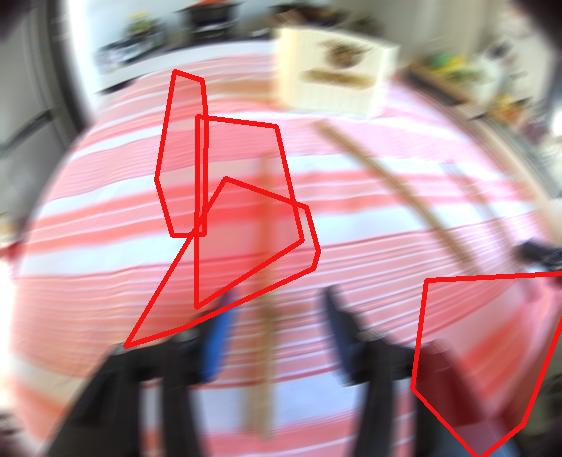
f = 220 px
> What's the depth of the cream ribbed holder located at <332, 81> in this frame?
251 mm
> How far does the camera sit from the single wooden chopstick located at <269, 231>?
162 mm
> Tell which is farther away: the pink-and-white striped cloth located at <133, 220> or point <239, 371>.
The pink-and-white striped cloth located at <133, 220>
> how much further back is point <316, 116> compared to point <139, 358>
215 mm
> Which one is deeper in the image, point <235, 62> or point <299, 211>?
Point <235, 62>
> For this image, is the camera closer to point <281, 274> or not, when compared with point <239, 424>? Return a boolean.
False
